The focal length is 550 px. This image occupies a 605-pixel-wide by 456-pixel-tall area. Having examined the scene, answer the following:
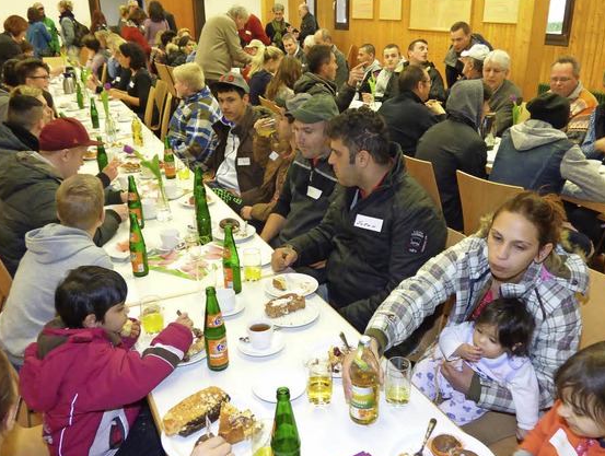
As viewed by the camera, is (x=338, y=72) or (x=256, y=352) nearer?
(x=256, y=352)

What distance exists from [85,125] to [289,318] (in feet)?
13.9

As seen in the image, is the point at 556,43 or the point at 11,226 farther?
the point at 556,43

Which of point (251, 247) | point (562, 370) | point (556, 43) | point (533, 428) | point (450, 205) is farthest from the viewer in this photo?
point (556, 43)

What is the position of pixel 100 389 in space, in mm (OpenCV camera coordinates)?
(-586, 469, 1591)

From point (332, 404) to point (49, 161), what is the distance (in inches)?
93.3

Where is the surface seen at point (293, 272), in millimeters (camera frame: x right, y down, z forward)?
(-40, 204, 2503)

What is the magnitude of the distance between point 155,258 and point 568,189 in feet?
8.23

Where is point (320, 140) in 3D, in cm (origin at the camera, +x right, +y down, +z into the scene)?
(10, -48, 301)

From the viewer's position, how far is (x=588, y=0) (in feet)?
23.5

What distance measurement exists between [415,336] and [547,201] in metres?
0.89

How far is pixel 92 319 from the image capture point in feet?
5.72

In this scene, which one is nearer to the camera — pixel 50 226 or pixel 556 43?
pixel 50 226

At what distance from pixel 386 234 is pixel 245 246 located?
71 centimetres

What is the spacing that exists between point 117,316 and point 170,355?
0.25 metres

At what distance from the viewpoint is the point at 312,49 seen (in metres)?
5.67

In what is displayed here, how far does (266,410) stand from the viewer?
1.53m

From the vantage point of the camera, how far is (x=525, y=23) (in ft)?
21.0

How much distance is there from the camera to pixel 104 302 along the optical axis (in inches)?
68.5

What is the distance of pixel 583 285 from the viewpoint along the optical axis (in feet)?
5.96

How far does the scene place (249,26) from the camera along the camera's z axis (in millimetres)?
10143

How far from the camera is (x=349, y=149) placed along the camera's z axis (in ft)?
7.98

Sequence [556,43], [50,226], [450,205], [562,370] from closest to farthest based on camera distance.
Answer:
[562,370] < [50,226] < [450,205] < [556,43]
